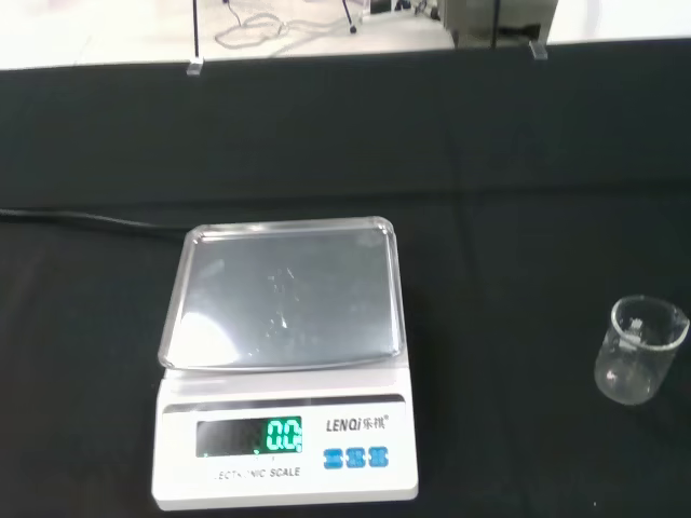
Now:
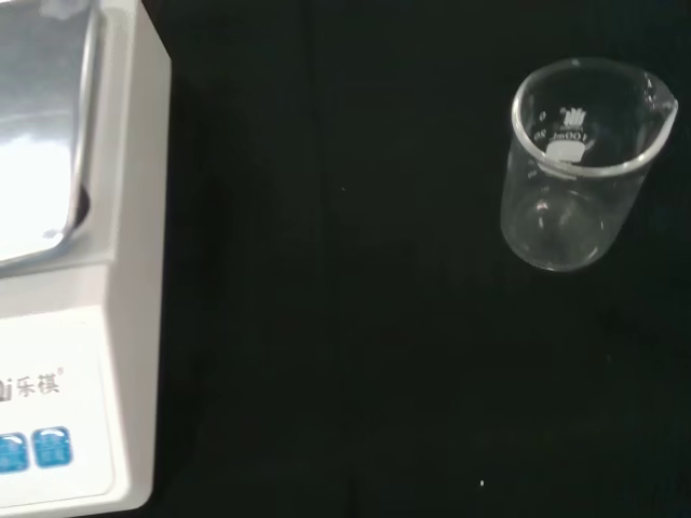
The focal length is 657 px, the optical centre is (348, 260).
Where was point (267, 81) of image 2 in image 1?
[450, 285]
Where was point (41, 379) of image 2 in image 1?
[376, 420]
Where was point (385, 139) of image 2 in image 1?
[523, 324]
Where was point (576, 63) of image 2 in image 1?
[642, 297]
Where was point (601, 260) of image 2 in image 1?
[650, 401]
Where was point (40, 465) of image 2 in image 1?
[371, 465]
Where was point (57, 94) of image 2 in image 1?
[377, 283]
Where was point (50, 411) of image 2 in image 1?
[379, 438]
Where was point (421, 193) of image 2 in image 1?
[546, 355]
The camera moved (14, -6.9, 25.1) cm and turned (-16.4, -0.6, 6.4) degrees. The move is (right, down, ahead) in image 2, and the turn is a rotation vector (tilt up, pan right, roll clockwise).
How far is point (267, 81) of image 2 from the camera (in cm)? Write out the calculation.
Match in image 1: (450, 285)
Lens distortion: small
With the camera's turn undone = (450, 285) rotated by (16.4, 0.6, -6.4) degrees = (452, 81)
Parallax in x = 452 − 267 = 185 px
Pixels from centre = 452 − 348 = 104 px
Depth = (focal length × move right − pixels from centre × move ahead) / parallax = (657 × 14 − 104 × 25.1) / 185 = (9198 − 2610.4) / 185 = 6587.6 / 185 = 35.6 cm
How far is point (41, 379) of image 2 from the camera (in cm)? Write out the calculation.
Match in image 1: (376, 420)
Lens distortion: small
With the camera's turn undone = (376, 420) rotated by (16.4, 0.6, -6.4) degrees = (389, 225)
Parallax in x = 389 − 41 = 348 px
Pixels from centre = 389 − 348 = 41 px
Depth = (focal length × move right − pixels from centre × move ahead) / parallax = (657 × 14 − 41 × 25.1) / 348 = (9198 − 1029.1) / 348 = 8168.9 / 348 = 23.5 cm
